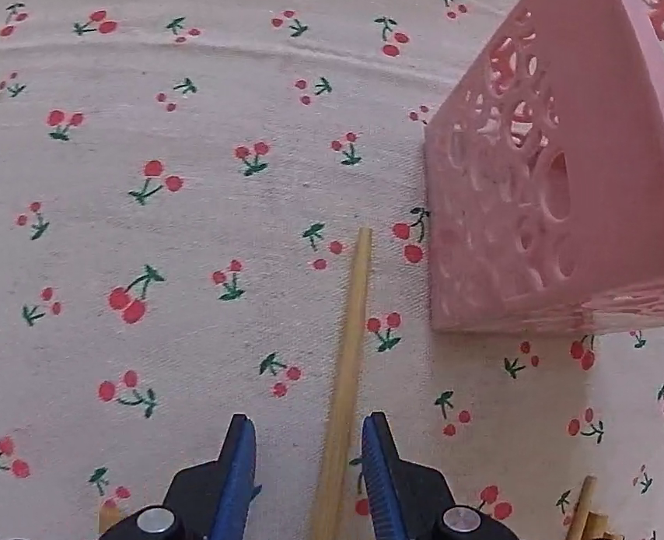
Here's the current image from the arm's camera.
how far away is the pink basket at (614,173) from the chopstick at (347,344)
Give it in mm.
Around 93 millimetres.
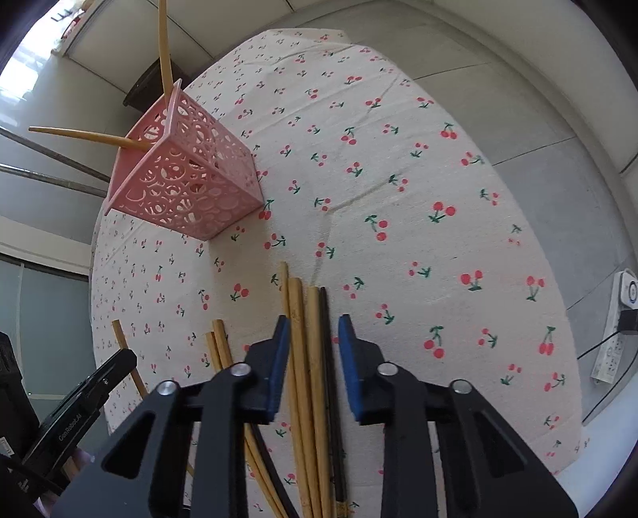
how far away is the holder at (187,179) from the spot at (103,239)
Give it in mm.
Around 400 millimetres.
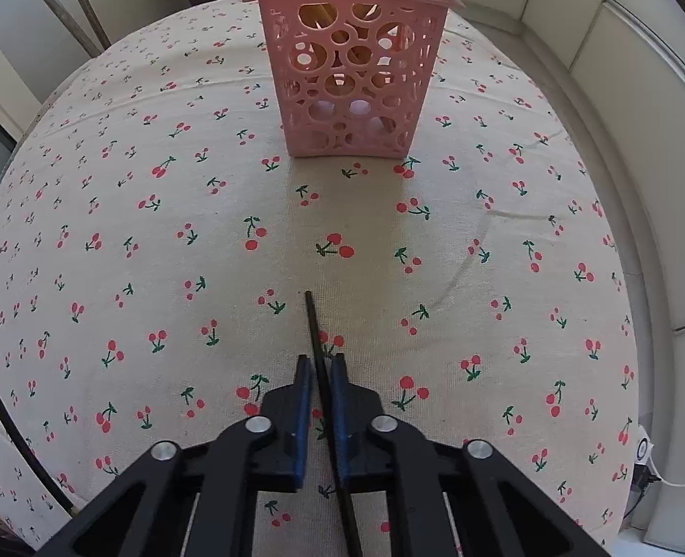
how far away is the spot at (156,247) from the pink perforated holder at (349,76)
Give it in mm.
Around 129 millimetres.
